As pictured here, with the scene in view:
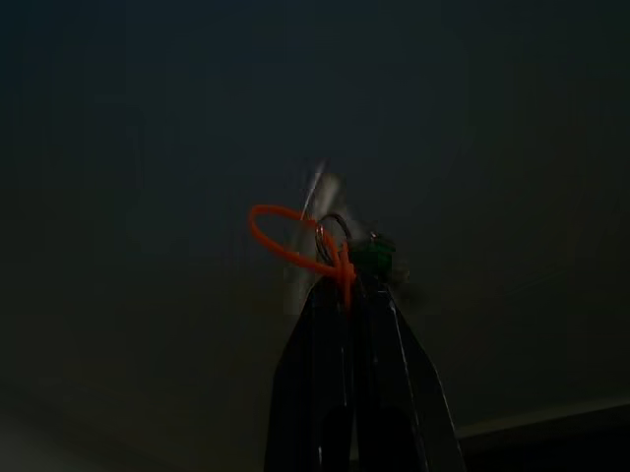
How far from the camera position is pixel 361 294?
8.8 centimetres

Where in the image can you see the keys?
(336, 246)

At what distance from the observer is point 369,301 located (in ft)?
0.281

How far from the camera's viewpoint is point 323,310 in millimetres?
88
